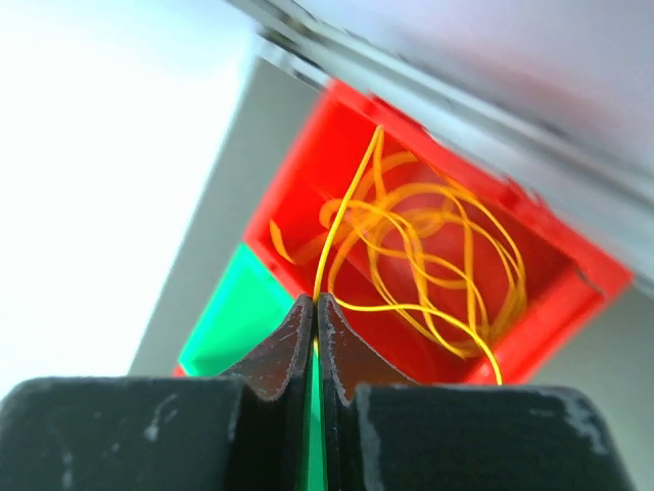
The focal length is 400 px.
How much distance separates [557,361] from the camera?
23.1 cm

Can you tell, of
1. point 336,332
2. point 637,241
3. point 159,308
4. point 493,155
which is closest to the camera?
point 336,332

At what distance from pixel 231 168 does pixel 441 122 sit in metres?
0.209

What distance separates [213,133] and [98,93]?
120 millimetres

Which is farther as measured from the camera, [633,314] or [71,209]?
[71,209]

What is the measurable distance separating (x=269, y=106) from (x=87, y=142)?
169mm

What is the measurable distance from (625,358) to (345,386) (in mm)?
214

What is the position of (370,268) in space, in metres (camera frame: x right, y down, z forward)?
(0.032, 0.014, 0.296)

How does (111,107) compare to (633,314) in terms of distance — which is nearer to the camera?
(633,314)

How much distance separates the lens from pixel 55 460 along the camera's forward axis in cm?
2.9

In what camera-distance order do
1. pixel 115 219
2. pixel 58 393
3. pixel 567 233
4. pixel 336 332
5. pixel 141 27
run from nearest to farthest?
1. pixel 58 393
2. pixel 336 332
3. pixel 567 233
4. pixel 141 27
5. pixel 115 219

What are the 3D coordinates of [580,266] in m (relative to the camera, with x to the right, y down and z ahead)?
(0.117, 0.008, 0.182)

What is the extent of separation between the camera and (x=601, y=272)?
0.601 feet

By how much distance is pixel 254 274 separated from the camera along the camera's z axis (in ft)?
0.898

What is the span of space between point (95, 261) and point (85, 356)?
0.155m

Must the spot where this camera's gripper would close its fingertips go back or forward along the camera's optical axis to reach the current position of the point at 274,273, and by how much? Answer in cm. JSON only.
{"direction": "forward", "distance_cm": 10.7}

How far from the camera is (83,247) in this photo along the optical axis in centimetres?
41.9

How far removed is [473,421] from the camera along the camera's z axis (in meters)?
0.031

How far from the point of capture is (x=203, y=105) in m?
0.415

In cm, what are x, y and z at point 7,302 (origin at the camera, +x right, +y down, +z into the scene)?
(-32.3, 5.4, 40.0)

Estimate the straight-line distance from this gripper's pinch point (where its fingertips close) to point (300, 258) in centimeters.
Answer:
12.6

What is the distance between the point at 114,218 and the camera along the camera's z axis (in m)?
0.424

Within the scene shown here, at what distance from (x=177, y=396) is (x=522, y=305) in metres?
0.241

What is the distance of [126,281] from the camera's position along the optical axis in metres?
0.483

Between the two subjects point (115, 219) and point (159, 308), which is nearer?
point (115, 219)

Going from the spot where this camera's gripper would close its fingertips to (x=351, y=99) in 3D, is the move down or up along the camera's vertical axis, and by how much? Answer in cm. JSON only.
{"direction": "up", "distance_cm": 10.4}

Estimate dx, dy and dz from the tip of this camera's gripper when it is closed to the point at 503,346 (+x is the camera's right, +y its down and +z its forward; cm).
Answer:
(9.5, 3.0, 5.7)
